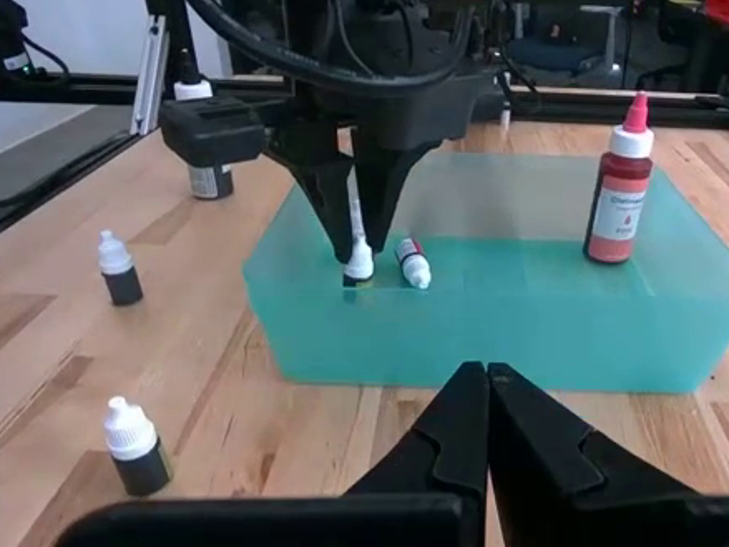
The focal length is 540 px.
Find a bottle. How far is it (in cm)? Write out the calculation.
Pixel: (620, 190)
Endpoints: (606, 262), (640, 92)
Span in the image = √((640 − 606)² + (262 − 92)²) = 173 px
True span ≈ 11.7 cm
Distance = focal length × true span / span in the image = 540 × 11.7 / 173 = 36.5 cm
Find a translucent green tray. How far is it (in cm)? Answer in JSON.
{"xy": [623, 328], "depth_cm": 26.0}
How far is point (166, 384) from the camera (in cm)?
28.8
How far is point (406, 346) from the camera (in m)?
0.270
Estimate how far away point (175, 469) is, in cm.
24.4
